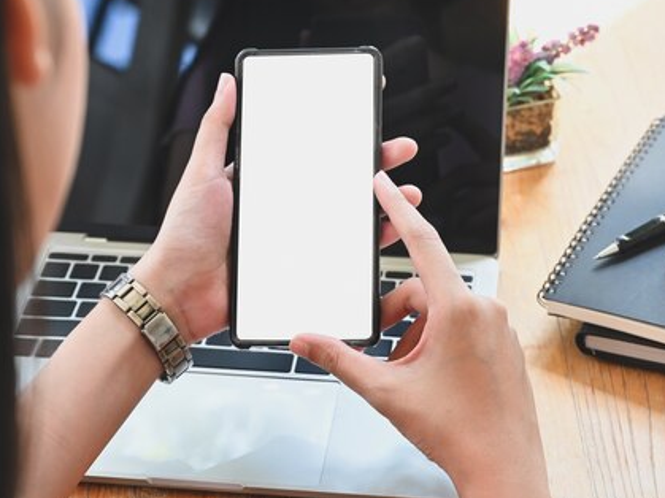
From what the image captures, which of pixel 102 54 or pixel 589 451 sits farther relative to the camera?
pixel 102 54

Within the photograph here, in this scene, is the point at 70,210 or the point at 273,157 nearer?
the point at 273,157

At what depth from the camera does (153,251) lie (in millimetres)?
820

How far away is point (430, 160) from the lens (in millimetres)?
906

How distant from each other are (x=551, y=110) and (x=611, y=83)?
15cm

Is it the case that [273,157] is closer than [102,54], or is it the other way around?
[273,157]

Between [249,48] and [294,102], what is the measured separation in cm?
12

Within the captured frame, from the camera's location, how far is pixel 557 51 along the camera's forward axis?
1.01 metres

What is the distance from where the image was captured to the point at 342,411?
0.80 metres

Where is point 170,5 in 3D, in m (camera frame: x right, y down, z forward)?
(-0.13, -0.20, 0.92)

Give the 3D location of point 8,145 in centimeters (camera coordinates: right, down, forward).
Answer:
(-11, -4, 39)

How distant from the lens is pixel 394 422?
2.28ft

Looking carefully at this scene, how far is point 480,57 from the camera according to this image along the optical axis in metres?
0.87

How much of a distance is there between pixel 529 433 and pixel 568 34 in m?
0.50

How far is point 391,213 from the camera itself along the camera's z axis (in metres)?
0.74

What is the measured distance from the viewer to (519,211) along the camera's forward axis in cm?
99

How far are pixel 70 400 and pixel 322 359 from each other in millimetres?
176

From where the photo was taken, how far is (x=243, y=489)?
0.76 m

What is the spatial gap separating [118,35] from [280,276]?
11.6 inches

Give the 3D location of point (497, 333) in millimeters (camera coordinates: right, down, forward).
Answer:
(105, 54, 695)

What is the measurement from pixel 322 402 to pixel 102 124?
32 centimetres
